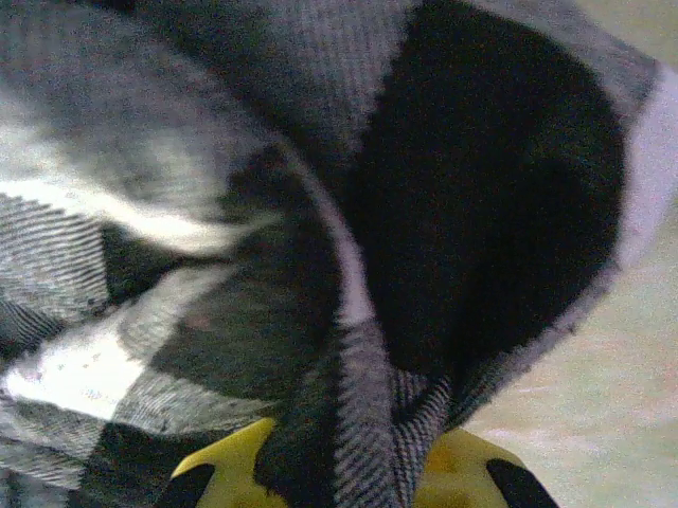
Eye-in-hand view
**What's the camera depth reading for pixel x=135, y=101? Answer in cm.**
11.3

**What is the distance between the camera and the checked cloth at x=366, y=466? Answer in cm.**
6.3

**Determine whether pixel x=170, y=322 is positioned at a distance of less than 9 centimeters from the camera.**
no

